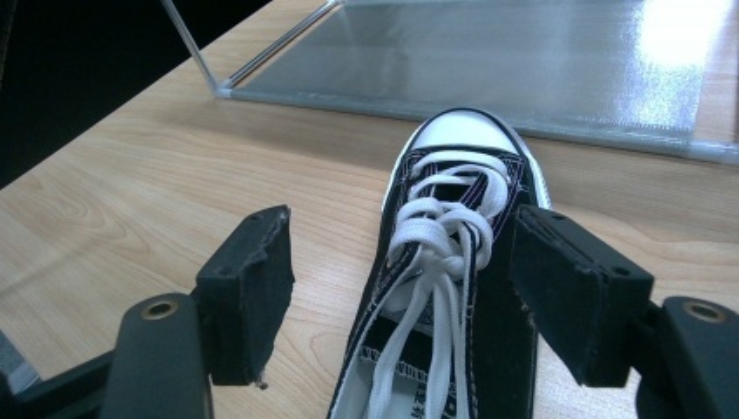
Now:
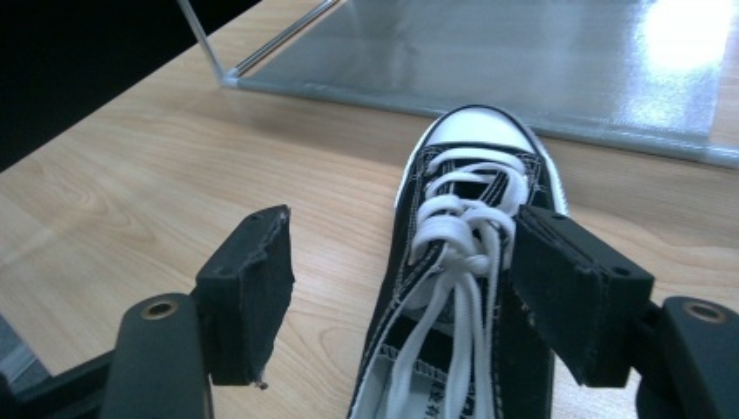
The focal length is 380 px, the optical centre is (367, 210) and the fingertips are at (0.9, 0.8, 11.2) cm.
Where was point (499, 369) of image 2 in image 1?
[473, 367]
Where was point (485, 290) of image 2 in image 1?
[460, 290]
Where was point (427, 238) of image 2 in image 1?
[403, 240]
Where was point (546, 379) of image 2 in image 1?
[527, 378]
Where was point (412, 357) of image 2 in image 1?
[393, 358]
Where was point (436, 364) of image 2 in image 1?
[419, 365]
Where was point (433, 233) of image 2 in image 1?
[408, 235]
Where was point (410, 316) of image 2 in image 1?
[391, 318]
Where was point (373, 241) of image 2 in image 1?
[363, 246]
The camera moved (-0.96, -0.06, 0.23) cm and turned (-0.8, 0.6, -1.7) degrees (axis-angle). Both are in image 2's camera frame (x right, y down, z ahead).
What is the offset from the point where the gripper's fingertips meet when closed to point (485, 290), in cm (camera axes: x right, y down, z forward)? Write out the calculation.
Same point in image 1: (460, 290)
Lens distortion: small
Without the rotation = (460, 290) rotated by (0.8, -0.6, 1.7) degrees = (453, 287)
Shift in x = 453 − 485 = -32 px
Pixels from centre = 453 − 367 = 86 px
Depth = (focal length × move right − pixels from centre × move ahead) ÷ shift = (380 × (-0.96) − 86 × 0.23) ÷ (-32) = (-364.8 − 19.78) ÷ (-32) = -384.58 ÷ (-32) = 12.0 cm
Right of the camera = (x − centre x) × depth ÷ focal length = (485 − 367) × 12.0 ÷ 380 = 3.7 cm
Down from the camera = (y − centre y) × depth ÷ focal length = (290 − 210) × 12.0 ÷ 380 = 2.5 cm
From the fingertips = (right, down, depth) − fingertips = (3.7, 2.5, 12.0) − (0.9, 0.8, 11.2) = (2.8, 1.7, 0.8) cm
Is that point where the fingertips would close? no
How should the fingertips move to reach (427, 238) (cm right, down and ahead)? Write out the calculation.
Same point in image 1: (403, 240)
Lens distortion: small
Without the rotation = (403, 240) rotated by (0.8, -0.6, 1.7) degrees = (398, 236)
Shift in x = 398 − 427 = -29 px
Pixels from centre = 398 − 367 = 31 px
Depth = (focal length × move right − pixels from centre × move ahead) ÷ shift = (380 × (-0.96) − 31 × 0.23) ÷ (-29) = (-364.8 − 7.13) ÷ (-29) = -371.93 ÷ (-29) = 12.8 cm
Right of the camera = (x − centre x) × depth ÷ focal length = (427 − 367) × 12.8 ÷ 380 = 2.0 cm
Down from the camera = (y − centre y) × depth ÷ focal length = (238 − 210) × 12.8 ÷ 380 = 0.9 cm
From the fingertips = (right, down, depth) − fingertips = (2.0, 0.9, 12.8) − (0.9, 0.8, 11.2) = (1.1, 0.1, 1.6) cm
Is that point where the fingertips would close? maybe
